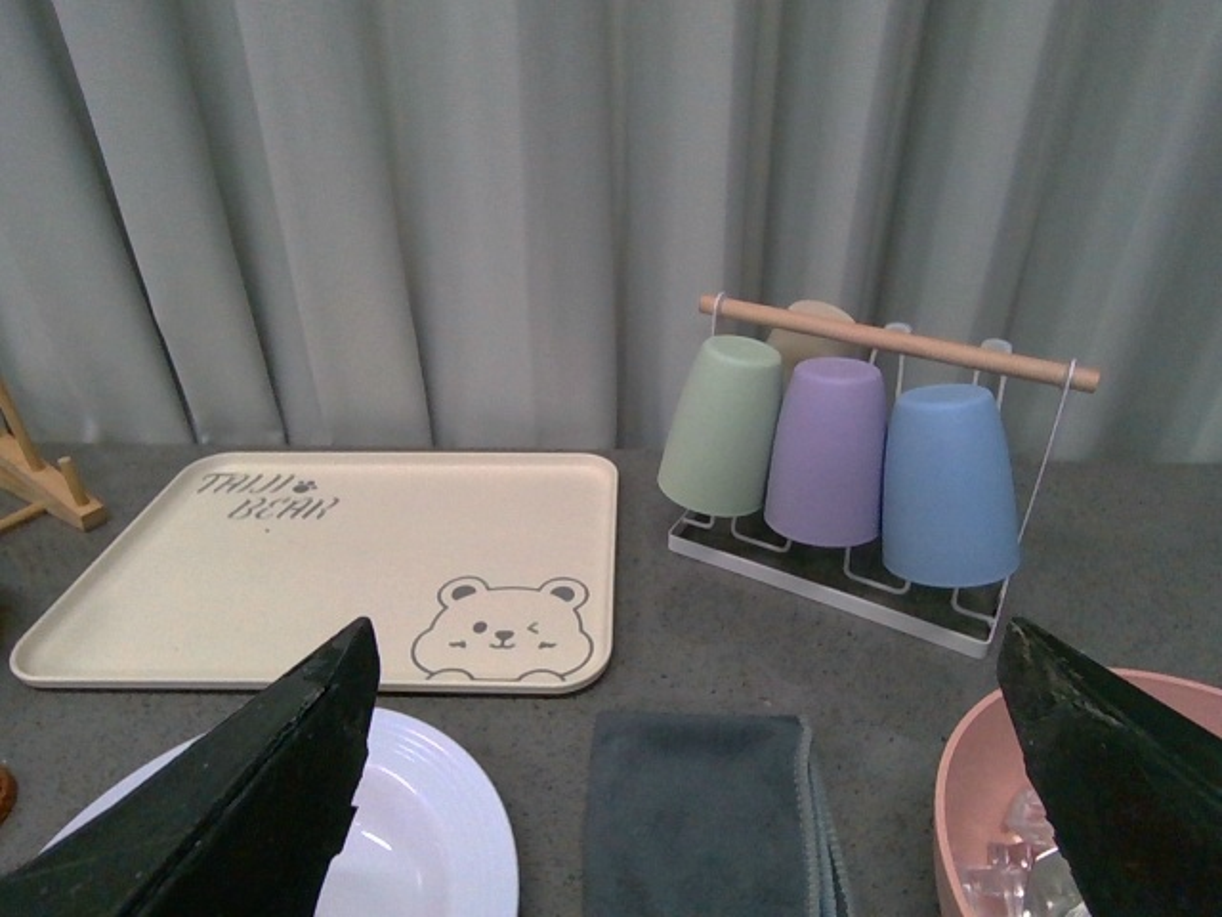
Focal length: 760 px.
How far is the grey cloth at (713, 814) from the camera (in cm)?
37.4
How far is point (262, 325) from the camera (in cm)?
67.4
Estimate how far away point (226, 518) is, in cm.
62.5
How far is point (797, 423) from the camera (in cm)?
47.2
